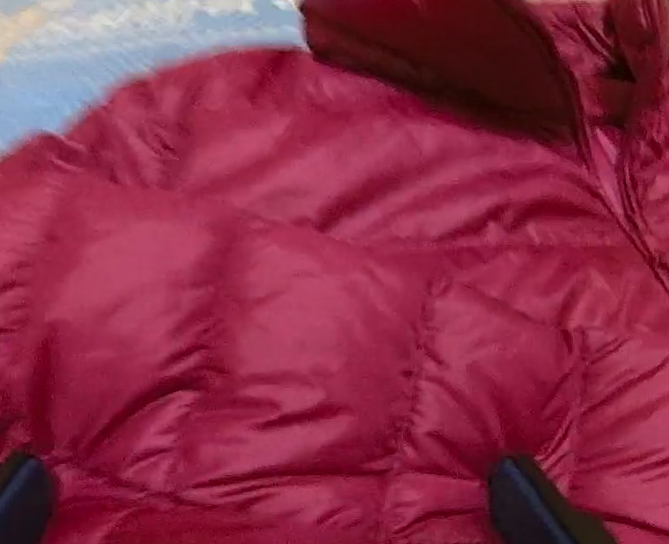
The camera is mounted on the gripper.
<question>What's the camera's distance to point (634, 515)? [cm] Answer in JSON.</question>
<answer>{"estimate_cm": 9.5}</answer>
<question>i need the depth for point (281, 289)
[cm] Answer in JSON.</question>
<answer>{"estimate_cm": 11.8}</answer>
<question>camera distance: point (331, 523) less than point (463, 211)? Answer in JSON.</question>
<answer>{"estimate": true}</answer>
<question>What is the depth value of point (560, 23)? [cm] Answer in JSON.</question>
<answer>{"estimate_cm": 25.7}</answer>
<question>how far apart point (381, 220) and point (560, 23)
[cm] Answer in JSON.</question>
<answer>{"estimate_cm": 20.5}</answer>
<question>Distance from point (281, 289) to point (463, 211)? [cm] Answer in JSON.</question>
<answer>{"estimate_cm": 6.3}</answer>
<question>Given point (381, 220) and point (16, 256), return the one closer to the camera. Answer in JSON.</question>
<answer>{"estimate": "point (16, 256)"}</answer>
